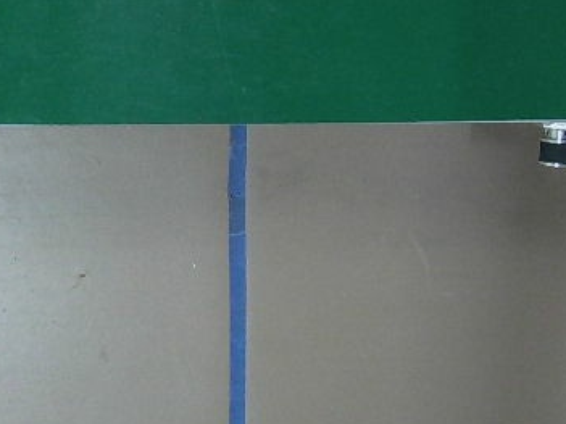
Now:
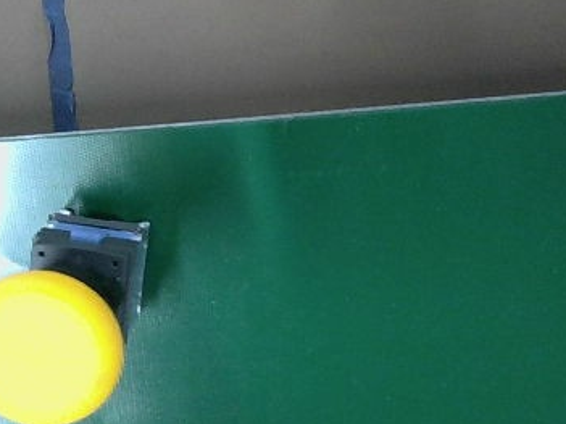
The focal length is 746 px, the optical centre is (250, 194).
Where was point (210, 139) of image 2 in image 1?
out of view
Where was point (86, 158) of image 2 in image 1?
out of view
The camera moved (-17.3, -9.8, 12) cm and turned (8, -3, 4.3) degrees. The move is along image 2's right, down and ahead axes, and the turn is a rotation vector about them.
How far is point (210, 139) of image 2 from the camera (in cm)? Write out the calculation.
Same point in image 1: out of view, so can't triangulate
Estimated depth ≈ 23.8 cm
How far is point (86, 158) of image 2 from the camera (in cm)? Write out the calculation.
Same point in image 1: out of view, so can't triangulate
Estimated depth ≈ 24.0 cm
